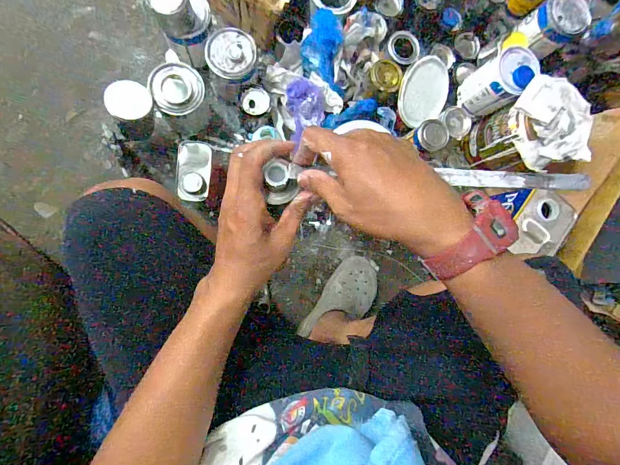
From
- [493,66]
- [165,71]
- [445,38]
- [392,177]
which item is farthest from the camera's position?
[445,38]

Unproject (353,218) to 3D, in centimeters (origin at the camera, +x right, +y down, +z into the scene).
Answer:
(3.6, -1.2, 28.4)

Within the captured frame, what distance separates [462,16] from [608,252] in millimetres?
735

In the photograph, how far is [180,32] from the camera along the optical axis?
692 millimetres

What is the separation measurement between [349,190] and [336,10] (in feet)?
2.153

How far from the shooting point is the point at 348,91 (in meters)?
0.804

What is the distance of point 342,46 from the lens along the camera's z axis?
28.18 inches

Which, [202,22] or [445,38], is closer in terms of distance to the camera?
[202,22]

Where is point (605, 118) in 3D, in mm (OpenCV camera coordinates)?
(734, -283, 856)

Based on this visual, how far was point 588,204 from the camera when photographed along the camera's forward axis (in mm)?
732

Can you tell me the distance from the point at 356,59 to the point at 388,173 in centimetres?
62.4

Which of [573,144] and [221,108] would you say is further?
[221,108]

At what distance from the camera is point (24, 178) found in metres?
0.744

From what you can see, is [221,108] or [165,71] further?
[221,108]

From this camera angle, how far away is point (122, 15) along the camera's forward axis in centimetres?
79.1

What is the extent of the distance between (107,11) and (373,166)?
2.808 ft

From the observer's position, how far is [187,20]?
0.682 m

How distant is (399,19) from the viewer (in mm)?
836

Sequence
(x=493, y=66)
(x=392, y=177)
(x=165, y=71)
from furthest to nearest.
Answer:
(x=493, y=66) → (x=165, y=71) → (x=392, y=177)

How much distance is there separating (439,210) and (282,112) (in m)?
0.613

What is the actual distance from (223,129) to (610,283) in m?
1.071

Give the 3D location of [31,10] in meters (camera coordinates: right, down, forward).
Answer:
(-0.607, -0.485, 0.753)

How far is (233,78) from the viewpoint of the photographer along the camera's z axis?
69.9cm
